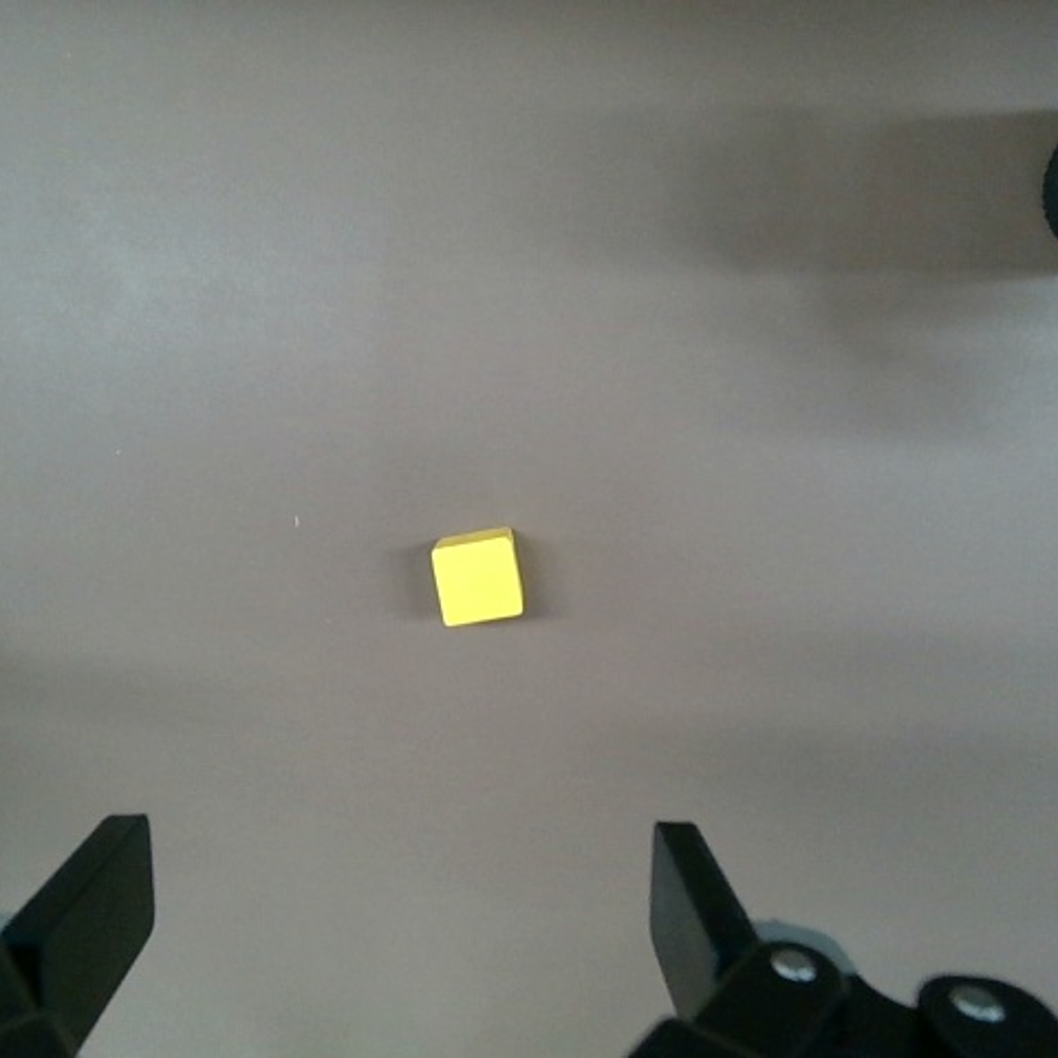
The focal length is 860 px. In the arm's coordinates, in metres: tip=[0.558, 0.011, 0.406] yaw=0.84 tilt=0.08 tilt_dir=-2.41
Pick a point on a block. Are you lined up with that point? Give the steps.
Block: at (477, 578)
Going straight down, the gripper lands at: (488, 565)
Gap right in the image: about -0.006 m
Gap up in the image: about -0.008 m
Image right, in the arm's axes = (cos(yaw), sin(yaw)) = (cos(0.84), sin(0.84)) = (0.667, 0.745)
Image up, in the arm's axes = (-sin(yaw), cos(yaw)) = (-0.745, 0.667)
Move = gap right * image right + gap up * image up = -0.006 * (0.667, 0.745) + (-0.008) * (-0.745, 0.667) = (0.002, -0.010) m
New position = tip + move = (0.558, 0.011) + (0.002, -0.010) = (0.560, 0.001) m
Length of the move = sqrt(0.002^2 + (-0.010)^2) = 0.010 m
Lined up (within 0.02 m)? 0.010 < 0.02, so yes
